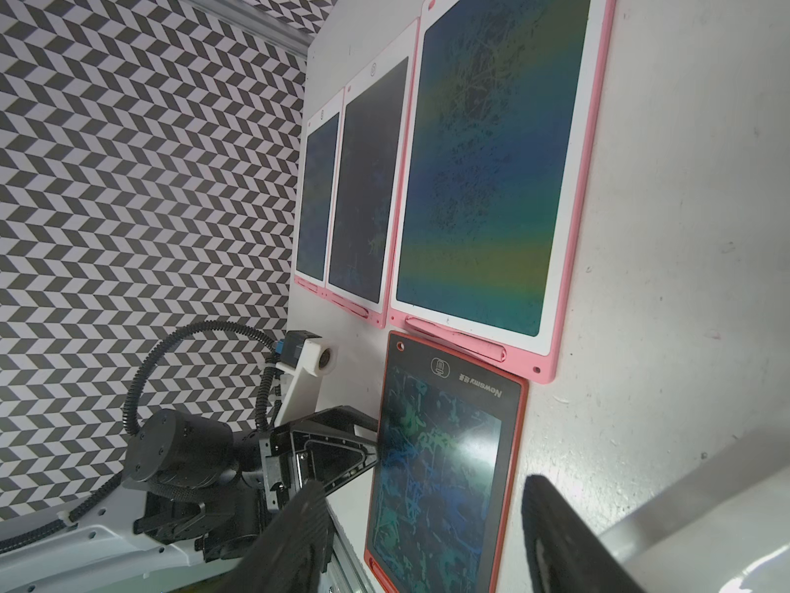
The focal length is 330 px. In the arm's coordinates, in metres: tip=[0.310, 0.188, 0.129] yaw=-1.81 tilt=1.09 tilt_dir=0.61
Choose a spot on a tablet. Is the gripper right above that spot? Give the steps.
Tablet: at (453, 402)
Where the gripper would land: (391, 493)
Offset right in the image ~ -0.099 m (measured parallel to the ground, though from here the point appears right of the landing spot)
Offset up in the image ~ 0.008 m
Image right, in the arm's axes = (cos(yaw), sin(yaw)) = (cos(-1.81), sin(-1.81)) = (-0.237, -0.972)
Image up, in the arm's axes = (-sin(yaw), cos(yaw)) = (0.972, -0.237)
Move = offset right * image right + offset up * image up = -0.099 * (-0.237, -0.972) + 0.008 * (0.972, -0.237) = (0.031, 0.094) m
Target = tip + move = (0.310, 0.188) + (0.031, 0.094) = (0.341, 0.282) m
Distance to move = sqrt(0.031**2 + 0.094**2) = 0.099 m
Lined up (within 0.02 m)? 0.099 >= 0.02, so no
